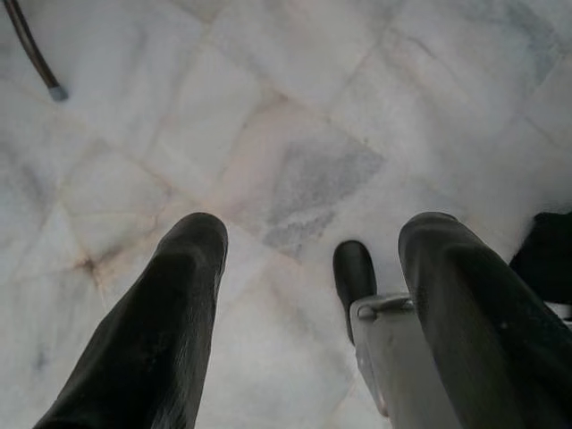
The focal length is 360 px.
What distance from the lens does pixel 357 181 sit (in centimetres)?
60.9

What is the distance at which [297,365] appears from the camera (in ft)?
2.010

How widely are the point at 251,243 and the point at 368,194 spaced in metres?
0.216

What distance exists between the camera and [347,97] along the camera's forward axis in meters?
0.610

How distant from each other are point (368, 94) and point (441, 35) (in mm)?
158

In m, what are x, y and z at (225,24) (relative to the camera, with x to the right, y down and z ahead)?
(-0.108, -0.337, 0.622)

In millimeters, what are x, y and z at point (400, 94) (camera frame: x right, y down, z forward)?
(192, -208, 605)

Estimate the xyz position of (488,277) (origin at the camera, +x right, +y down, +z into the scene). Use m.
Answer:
(0.037, 0.011, 0.066)

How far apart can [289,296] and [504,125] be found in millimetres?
466

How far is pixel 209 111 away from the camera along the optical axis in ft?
2.059

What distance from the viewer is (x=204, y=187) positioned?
2.066 ft

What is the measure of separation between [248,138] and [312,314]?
1.060ft

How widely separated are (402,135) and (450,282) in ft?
1.891

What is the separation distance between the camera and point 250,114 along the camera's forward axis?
62.3 centimetres

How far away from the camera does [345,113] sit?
0.611 m

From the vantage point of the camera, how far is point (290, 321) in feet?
2.013

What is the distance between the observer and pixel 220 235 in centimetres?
9.6

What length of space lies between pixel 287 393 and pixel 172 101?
55.1 cm
